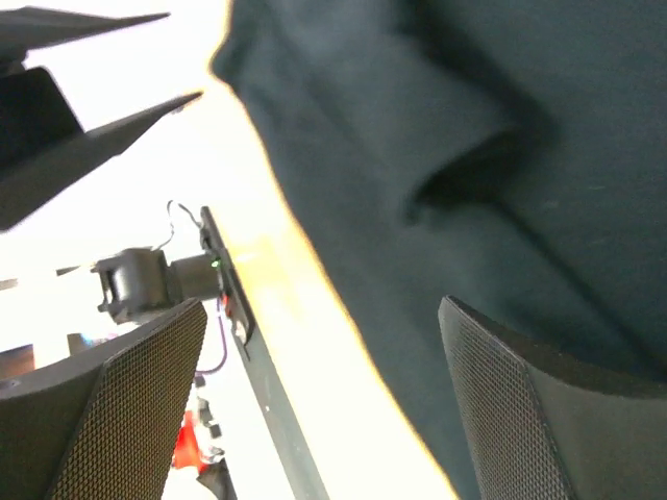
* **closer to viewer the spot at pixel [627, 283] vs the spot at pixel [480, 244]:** The spot at pixel [627, 283]
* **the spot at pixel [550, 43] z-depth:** 0.126 m
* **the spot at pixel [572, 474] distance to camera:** 0.067 m
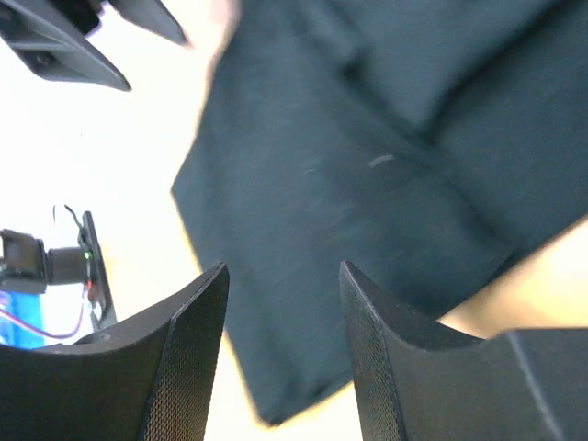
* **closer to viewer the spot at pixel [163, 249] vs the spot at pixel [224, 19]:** The spot at pixel [224, 19]
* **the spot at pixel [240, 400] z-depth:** 0.276 m
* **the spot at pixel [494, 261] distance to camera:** 0.140 m
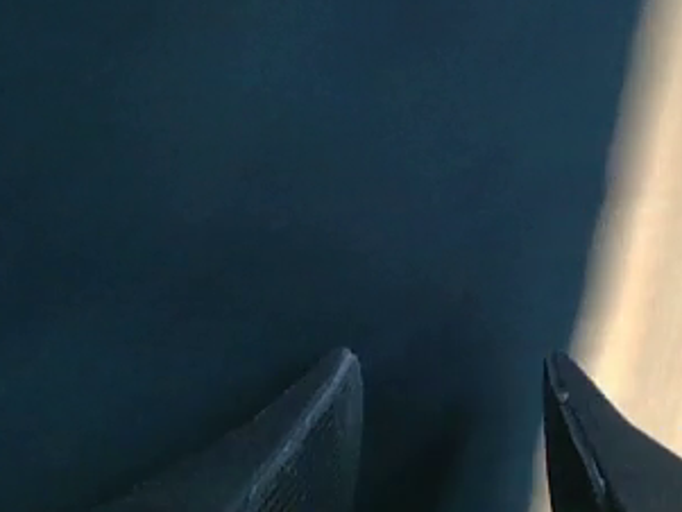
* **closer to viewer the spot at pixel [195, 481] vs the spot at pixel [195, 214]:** The spot at pixel [195, 481]
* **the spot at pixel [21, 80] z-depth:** 0.152 m
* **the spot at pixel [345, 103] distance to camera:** 0.192 m
